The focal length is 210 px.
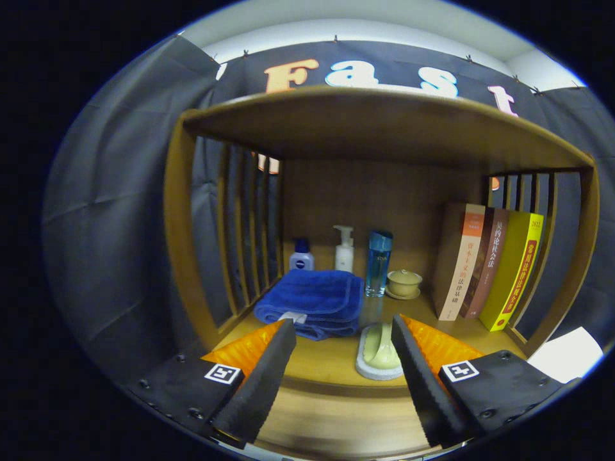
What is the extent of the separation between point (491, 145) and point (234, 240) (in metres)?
0.501

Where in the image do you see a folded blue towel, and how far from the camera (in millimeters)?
(312, 302), 358 millimeters

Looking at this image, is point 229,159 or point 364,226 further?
point 364,226

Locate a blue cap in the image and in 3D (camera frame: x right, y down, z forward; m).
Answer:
(301,245), at (-0.016, 0.044, 0.542)

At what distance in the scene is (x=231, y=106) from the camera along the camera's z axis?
0.210 m

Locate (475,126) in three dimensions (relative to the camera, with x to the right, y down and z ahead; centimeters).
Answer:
(20.9, -16.4, 17.4)

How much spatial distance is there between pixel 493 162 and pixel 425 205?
23.1cm

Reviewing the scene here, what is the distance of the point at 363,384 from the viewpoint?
0.210m

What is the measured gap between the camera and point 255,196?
0.427 meters

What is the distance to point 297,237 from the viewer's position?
0.587 metres

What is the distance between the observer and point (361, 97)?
0.182 m

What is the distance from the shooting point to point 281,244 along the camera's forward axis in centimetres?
58.9

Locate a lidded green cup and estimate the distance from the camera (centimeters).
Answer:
[404,283], 43.2 centimeters

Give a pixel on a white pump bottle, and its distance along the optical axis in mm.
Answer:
[344, 248], 513 mm

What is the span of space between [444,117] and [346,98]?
0.409 feet

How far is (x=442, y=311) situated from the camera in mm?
337

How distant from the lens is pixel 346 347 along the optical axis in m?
0.301

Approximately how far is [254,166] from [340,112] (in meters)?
0.241

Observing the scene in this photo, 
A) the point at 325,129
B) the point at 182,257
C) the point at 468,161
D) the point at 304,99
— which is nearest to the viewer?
the point at 304,99

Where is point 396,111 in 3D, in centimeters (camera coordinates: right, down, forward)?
(10.1, -17.2, 20.2)

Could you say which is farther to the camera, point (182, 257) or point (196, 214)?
point (196, 214)

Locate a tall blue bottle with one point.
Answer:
(378,262)

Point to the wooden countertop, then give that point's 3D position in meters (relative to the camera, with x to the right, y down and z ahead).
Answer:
(323,362), at (0.015, 0.236, 0.268)
